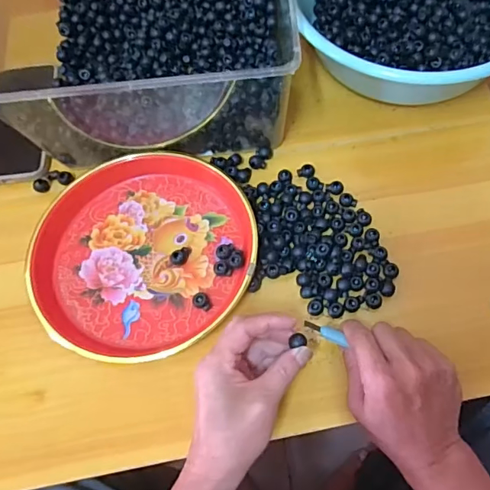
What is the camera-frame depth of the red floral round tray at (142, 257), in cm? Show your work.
Edge pixels: (27, 257), (257, 257)
Real span across the view ≈ 23.3 cm
Span in pixels = 257 − 27 = 230 px
Focal length ≈ 470 px
Distance = focal length × real span ÷ span in pixels = 470 × 23.3 ÷ 230 = 47.6 cm
